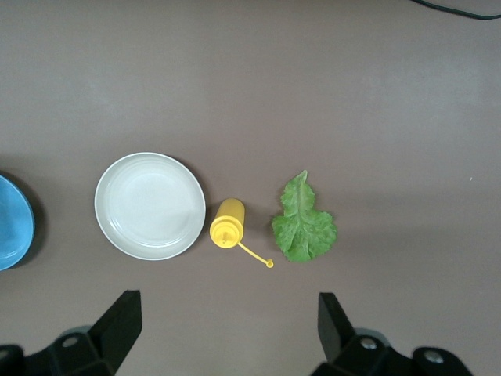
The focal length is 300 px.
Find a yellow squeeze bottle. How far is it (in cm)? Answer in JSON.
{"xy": [227, 227], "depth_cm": 42.0}
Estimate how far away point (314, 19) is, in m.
0.510
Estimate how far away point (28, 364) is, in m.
0.101
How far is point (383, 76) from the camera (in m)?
0.526
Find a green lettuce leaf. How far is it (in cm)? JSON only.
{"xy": [305, 231], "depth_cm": 56.3}
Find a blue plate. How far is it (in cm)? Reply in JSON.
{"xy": [16, 213], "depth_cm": 55.0}
